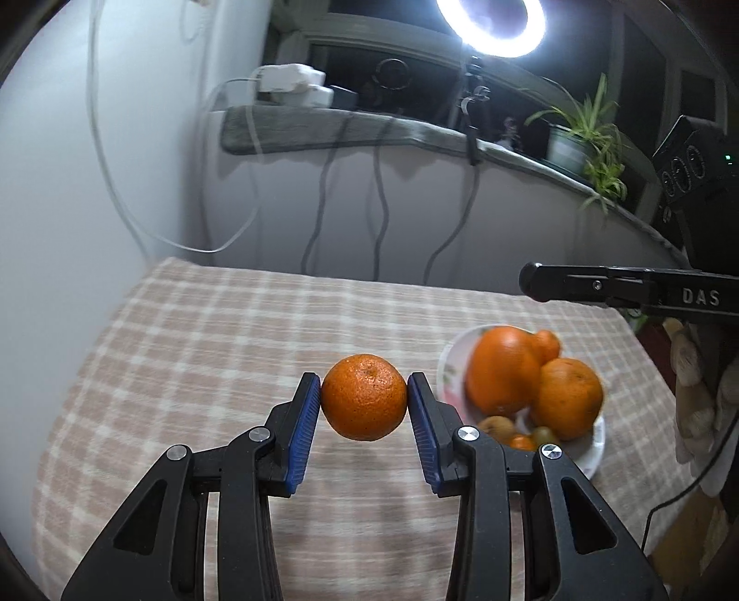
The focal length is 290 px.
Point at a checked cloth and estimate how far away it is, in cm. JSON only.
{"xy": [209, 350], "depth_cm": 22.7}
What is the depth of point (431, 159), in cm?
41.5
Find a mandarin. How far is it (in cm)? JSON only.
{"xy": [364, 396], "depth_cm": 10.6}
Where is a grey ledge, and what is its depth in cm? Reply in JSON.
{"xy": [350, 130], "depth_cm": 37.7}
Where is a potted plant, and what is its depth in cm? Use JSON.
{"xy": [582, 142], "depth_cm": 39.9}
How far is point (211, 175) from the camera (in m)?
0.402
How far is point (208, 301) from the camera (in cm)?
27.4
